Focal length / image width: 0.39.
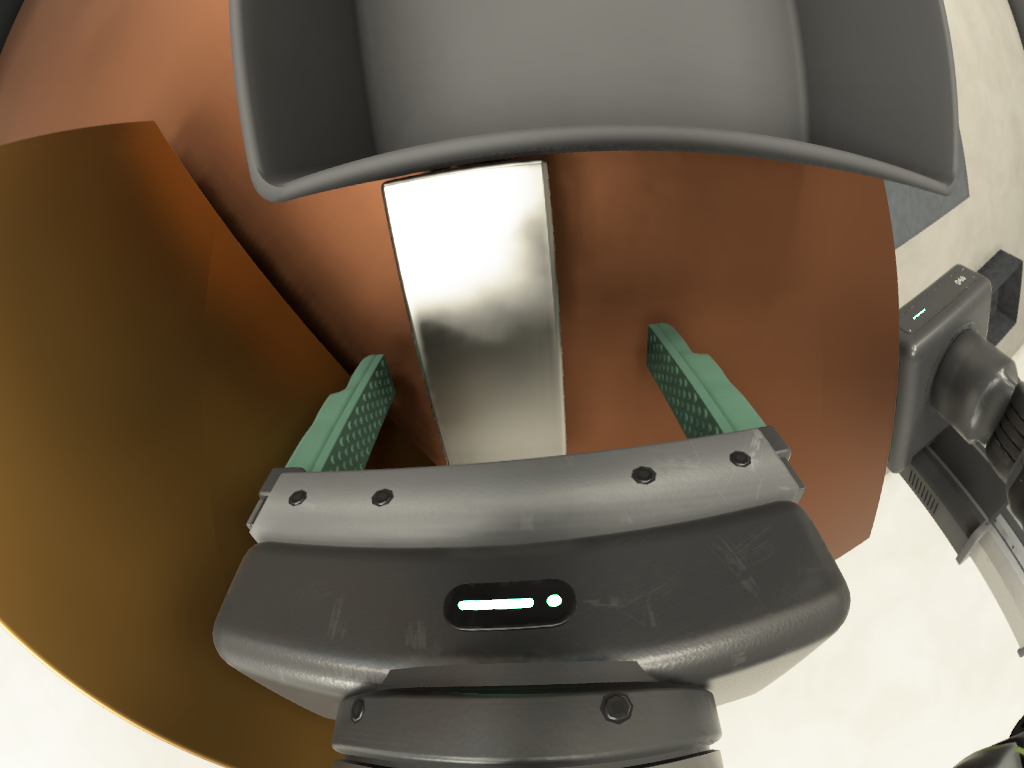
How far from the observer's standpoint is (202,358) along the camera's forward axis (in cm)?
10.1

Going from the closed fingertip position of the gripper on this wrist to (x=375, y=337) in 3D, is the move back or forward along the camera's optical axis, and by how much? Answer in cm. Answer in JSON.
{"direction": "forward", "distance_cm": 2.0}

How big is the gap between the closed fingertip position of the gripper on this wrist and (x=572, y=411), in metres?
0.06

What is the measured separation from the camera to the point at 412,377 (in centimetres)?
19.6

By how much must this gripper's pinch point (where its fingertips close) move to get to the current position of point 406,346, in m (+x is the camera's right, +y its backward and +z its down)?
(-0.053, -0.023, -0.008)

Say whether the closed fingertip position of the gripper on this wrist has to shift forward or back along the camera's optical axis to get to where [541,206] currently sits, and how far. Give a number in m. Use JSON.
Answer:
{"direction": "back", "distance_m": 0.056}

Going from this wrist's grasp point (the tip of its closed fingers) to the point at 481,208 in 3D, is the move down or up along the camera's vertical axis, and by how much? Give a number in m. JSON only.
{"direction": "up", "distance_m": 0.041}

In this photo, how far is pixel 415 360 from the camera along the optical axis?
0.626ft

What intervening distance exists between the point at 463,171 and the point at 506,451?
0.341 feet

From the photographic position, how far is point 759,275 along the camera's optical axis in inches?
6.49

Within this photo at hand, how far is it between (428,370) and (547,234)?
6.1cm

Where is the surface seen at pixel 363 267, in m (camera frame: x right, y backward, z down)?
(-0.067, -0.165, -0.053)

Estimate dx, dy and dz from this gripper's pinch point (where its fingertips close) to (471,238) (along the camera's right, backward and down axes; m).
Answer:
(-0.014, 0.051, -0.033)

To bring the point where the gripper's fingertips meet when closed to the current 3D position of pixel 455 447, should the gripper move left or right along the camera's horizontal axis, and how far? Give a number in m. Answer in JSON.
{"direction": "left", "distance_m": 0.025}

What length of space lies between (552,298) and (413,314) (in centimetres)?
4.5

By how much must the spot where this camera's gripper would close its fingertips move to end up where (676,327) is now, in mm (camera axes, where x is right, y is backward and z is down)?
(79, -18, -17)

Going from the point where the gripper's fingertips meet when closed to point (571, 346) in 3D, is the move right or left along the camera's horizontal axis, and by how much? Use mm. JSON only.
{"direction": "right", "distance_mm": 26}

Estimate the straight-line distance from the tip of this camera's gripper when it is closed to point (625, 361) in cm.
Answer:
6.1

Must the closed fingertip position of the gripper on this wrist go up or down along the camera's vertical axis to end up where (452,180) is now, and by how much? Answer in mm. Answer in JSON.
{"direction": "up", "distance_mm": 48}

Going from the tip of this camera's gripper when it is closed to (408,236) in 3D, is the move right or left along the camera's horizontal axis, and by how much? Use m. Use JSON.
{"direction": "left", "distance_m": 0.033}
